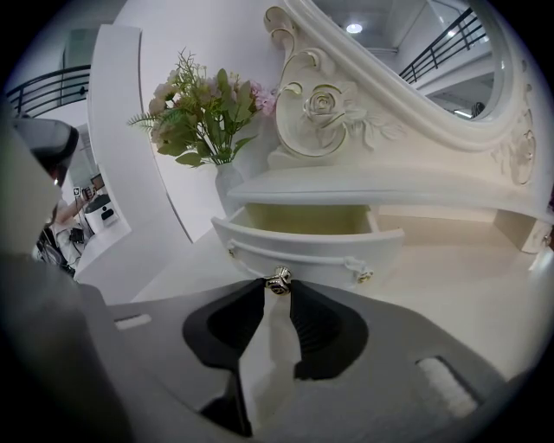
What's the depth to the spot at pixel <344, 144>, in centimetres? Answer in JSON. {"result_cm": 17.8}
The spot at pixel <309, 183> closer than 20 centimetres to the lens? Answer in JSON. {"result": true}
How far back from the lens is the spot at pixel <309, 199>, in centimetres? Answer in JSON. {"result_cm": 11.3}
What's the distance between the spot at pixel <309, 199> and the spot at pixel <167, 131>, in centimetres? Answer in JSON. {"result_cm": 24.8}
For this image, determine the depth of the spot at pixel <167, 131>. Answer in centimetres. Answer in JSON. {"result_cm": 15.2}
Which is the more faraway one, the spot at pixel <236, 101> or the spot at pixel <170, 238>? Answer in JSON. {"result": "spot at pixel <170, 238>"}
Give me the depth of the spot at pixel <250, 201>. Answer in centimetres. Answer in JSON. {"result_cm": 14.7}
